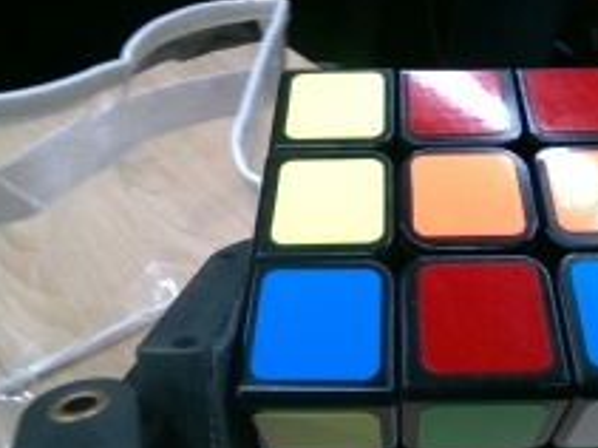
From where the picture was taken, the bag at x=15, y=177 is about 25.5 centimetres away.
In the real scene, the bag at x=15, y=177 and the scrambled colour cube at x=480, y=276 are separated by 22.3 centimetres, point to point.
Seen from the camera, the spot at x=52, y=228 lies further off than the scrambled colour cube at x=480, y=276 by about 40.2 centimetres.
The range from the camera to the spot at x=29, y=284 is 43.1 centimetres.
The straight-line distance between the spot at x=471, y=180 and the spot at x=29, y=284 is 40.2 centimetres.
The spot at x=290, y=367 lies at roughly 7.1 centimetres from the camera.
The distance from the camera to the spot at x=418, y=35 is 168.6 centimetres.
